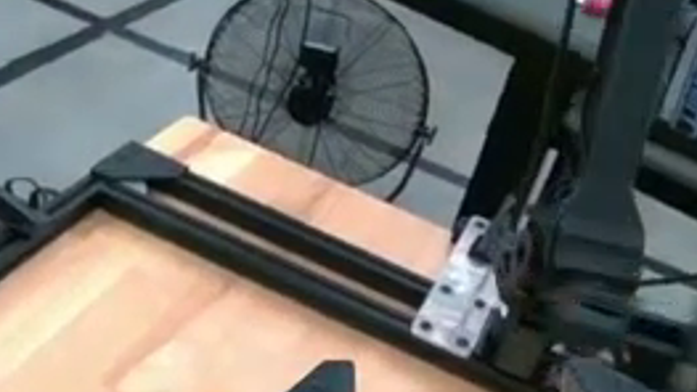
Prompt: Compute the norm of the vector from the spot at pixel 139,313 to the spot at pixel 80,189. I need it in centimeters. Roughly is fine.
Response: 14 cm

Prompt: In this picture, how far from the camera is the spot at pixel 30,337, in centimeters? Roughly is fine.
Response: 58 cm

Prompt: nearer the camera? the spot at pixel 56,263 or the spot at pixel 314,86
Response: the spot at pixel 56,263

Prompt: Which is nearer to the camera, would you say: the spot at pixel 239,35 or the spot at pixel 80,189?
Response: the spot at pixel 80,189

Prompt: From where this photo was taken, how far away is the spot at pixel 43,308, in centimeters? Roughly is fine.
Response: 61 cm

